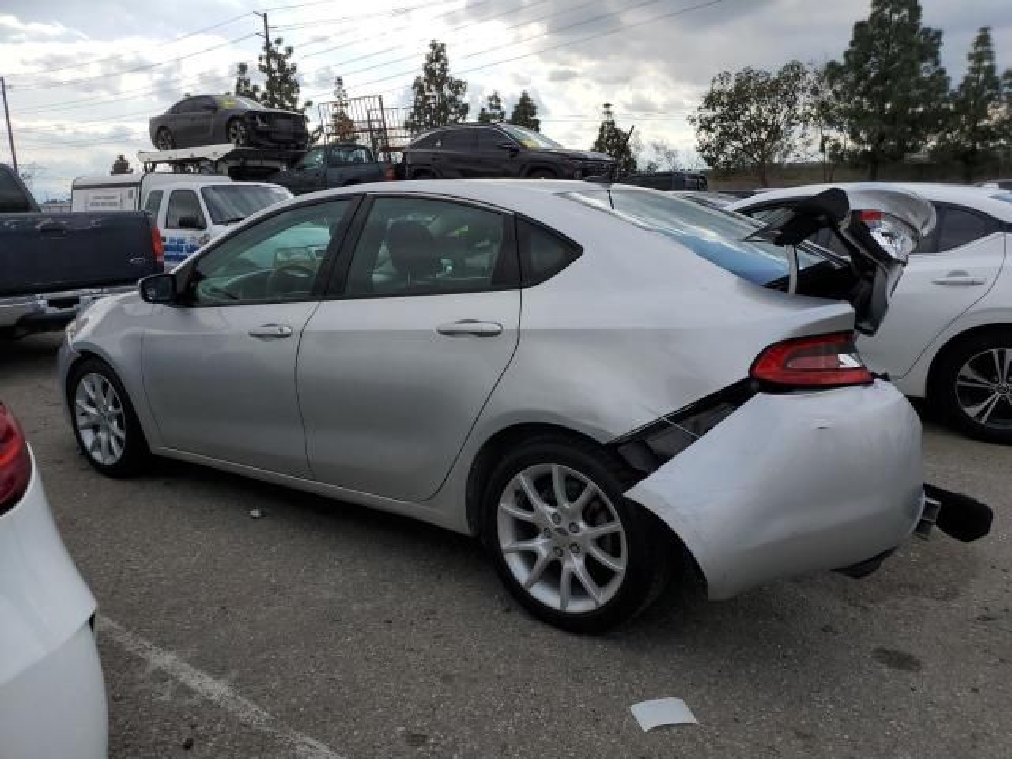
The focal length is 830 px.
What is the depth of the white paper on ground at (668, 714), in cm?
250.2
